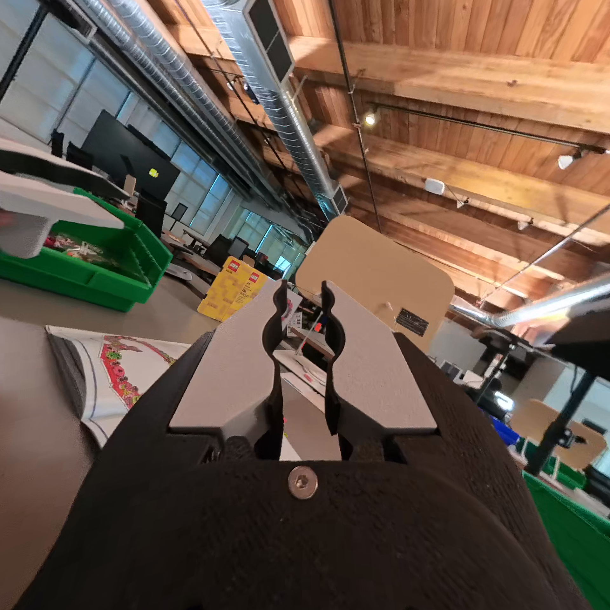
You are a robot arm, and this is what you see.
Operator: Distance from camera: which is greater, the point at [236, 8] or the point at [388, 26]? Use a full sentence.
Robot: Of the point at [236, 8] and the point at [388, 26], the more distant from the viewpoint is the point at [388, 26].
Operator: Is it the case that the point at [128, 261] lies farther from the camera than the point at [496, 187]? Reply YES or NO.
Robot: NO
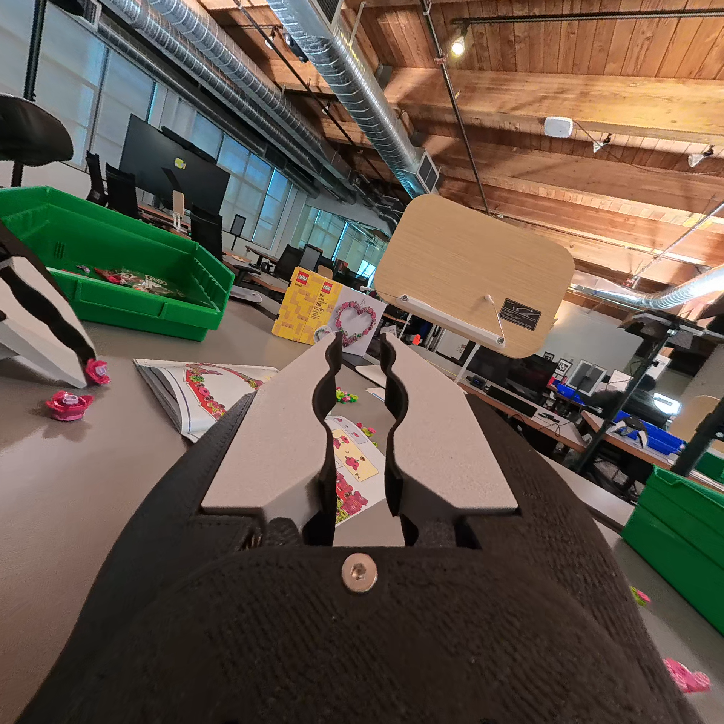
Operator: Distance from camera: which is greater, the point at [306, 4] or the point at [327, 53]? Use a full sentence.
Robot: Of the point at [306, 4] and the point at [327, 53], the more distant from the viewpoint is the point at [327, 53].
Operator: Is it the case that the point at [698, 528] lies farther from the camera than the point at [578, 375]? Reply YES or NO.
Robot: NO
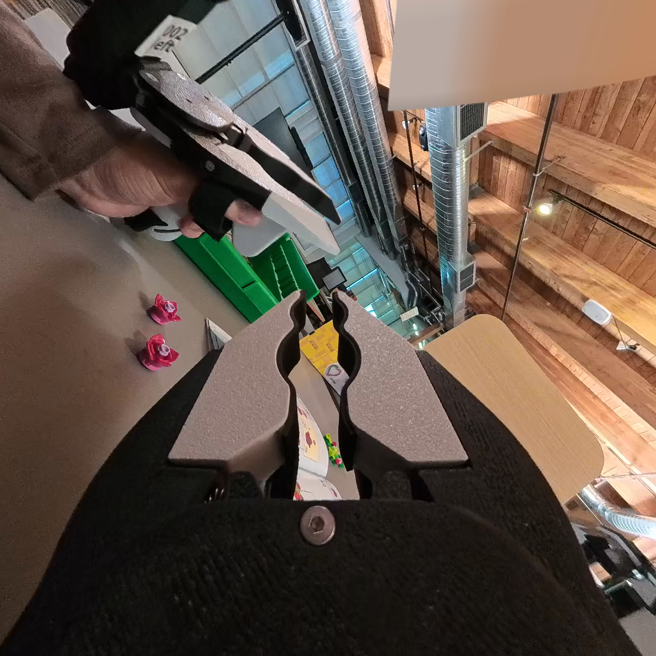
Operator: Distance from camera: which is greater, the point at [186, 96] or the point at [523, 369]? Use a full sentence.
Robot: Of the point at [186, 96] and the point at [523, 369], the more distant from the viewpoint is the point at [523, 369].
Operator: Is it the case that the point at [569, 423] lies farther from the camera than the point at [372, 478]? Reply YES or NO.
Robot: YES
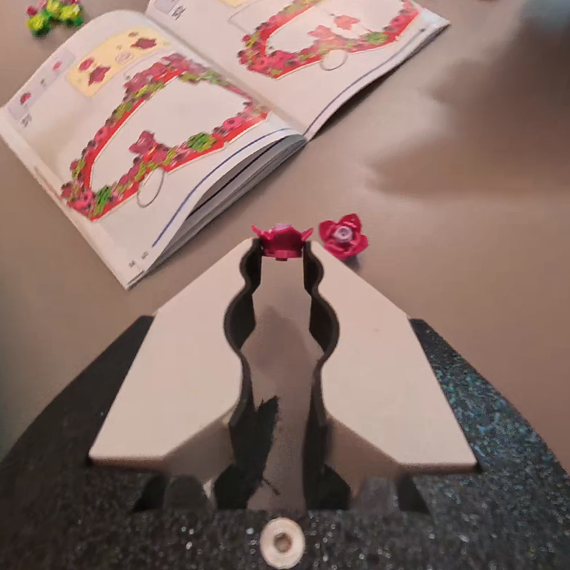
Operator: Distance from camera: which is greater, the point at [144, 367] or the point at [122, 178]? Use a full sentence.
Robot: Of the point at [144, 367] and the point at [122, 178], the more distant from the viewpoint is the point at [122, 178].
Operator: Is it the case that the point at [418, 17] lies farther from the camera than the point at [403, 188]? Reply YES or NO.
Robot: YES
